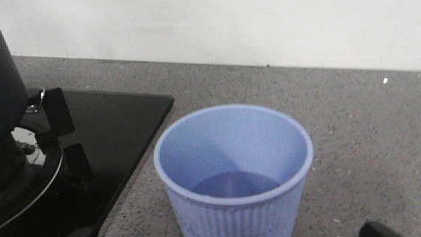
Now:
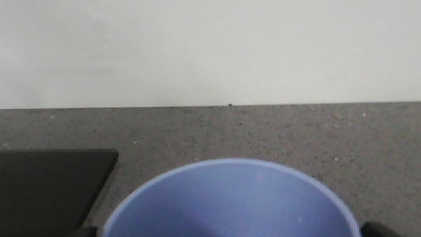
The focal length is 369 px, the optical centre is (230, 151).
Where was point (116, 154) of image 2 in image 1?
[172, 99]
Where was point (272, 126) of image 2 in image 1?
[301, 86]
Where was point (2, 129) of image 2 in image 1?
[84, 74]
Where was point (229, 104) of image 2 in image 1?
[267, 65]
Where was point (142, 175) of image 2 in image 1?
hidden
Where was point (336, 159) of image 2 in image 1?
[350, 115]
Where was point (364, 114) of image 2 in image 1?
[385, 80]
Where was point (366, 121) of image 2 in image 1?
[384, 86]
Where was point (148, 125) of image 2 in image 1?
[197, 78]
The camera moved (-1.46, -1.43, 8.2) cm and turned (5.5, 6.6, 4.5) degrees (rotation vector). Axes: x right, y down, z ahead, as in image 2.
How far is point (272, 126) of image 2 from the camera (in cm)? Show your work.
In image 1: (301, 86)
Lens distortion: small
With the camera's turn undone = (301, 86) rotated by (-5.5, -6.6, -4.5) degrees = (253, 119)
Parallax in x = 253 - 272 = -19 px
Pixels from centre = 253 - 230 = 23 px
Depth = (focal length * move right - pixels from centre * move ahead) / parallax = (369 * (-1.46) - 23 * 8.2) / (-19) = (-538.74 - 188.6) / (-19) = -727.34 / (-19) = 38.3 cm
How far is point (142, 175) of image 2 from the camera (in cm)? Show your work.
In image 1: hidden, so can't triangulate
Depth: about 33.0 cm
